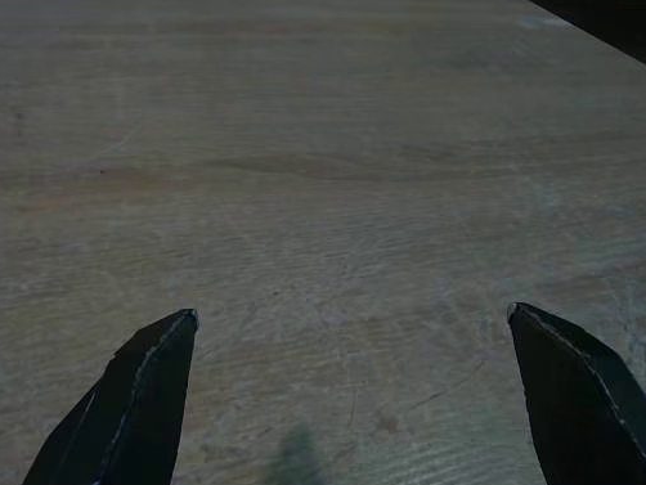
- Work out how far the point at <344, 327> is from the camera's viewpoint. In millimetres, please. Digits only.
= 178
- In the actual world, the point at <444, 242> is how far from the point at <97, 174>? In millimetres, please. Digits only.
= 156
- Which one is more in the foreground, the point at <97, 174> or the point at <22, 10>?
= point at <97, 174>
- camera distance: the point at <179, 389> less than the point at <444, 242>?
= yes
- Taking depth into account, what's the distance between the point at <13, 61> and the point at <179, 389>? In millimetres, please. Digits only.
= 295
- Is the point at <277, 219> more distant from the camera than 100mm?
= yes
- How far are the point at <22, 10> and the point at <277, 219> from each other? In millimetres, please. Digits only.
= 287
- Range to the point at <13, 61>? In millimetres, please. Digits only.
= 306
